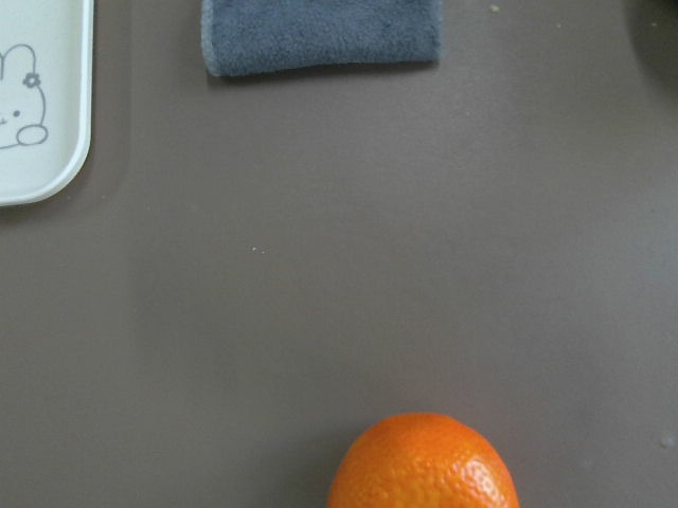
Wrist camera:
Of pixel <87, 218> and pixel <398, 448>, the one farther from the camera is pixel <87, 218>.
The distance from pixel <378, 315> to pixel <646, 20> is 19.4 cm.
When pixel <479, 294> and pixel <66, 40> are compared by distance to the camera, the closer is pixel <479, 294>.
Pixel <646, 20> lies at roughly 23.6 cm from the camera.
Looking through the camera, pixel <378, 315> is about 22.0 cm away.
